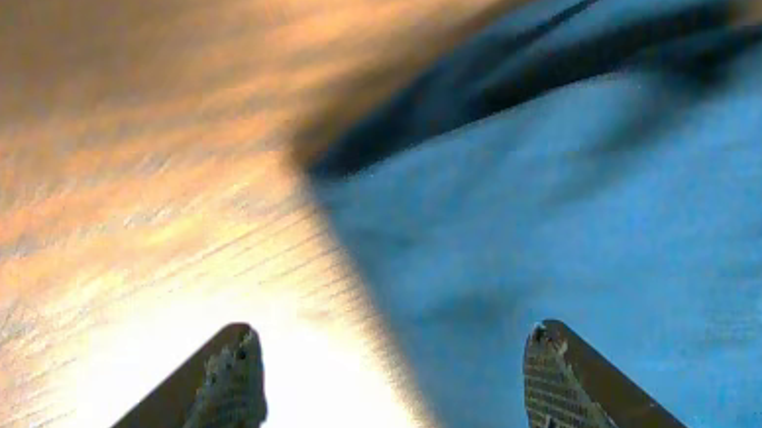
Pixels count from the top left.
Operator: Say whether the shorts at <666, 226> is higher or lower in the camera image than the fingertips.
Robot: higher
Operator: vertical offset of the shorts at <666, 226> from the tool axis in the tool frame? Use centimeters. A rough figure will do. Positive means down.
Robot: 10
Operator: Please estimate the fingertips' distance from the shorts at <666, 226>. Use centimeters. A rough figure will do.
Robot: 23
